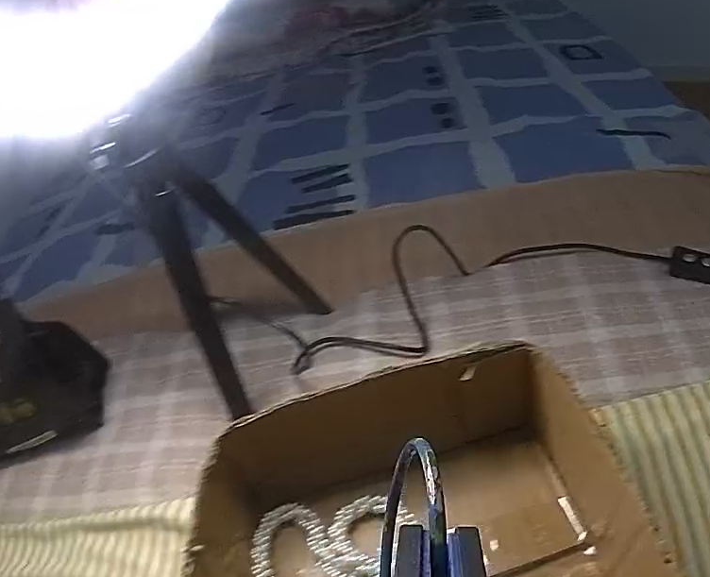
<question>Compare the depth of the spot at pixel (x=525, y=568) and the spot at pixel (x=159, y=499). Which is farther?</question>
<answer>the spot at pixel (x=159, y=499)</answer>
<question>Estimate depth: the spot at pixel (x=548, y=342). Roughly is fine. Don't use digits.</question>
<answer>three hundred forty millimetres</answer>
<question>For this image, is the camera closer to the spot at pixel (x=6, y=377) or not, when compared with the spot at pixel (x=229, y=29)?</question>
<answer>yes</answer>
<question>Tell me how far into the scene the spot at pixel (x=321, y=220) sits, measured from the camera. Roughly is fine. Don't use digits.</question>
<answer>five hundred forty-six millimetres</answer>
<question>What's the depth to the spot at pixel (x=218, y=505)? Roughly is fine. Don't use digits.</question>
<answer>two hundred fifty millimetres</answer>
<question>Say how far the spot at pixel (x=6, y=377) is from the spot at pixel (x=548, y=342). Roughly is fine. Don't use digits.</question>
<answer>three hundred sixty-three millimetres</answer>
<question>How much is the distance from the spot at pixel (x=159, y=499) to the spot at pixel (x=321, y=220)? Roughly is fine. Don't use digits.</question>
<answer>three hundred five millimetres</answer>
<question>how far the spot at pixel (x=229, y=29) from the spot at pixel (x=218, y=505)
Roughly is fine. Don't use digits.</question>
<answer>nine hundred twenty-four millimetres</answer>
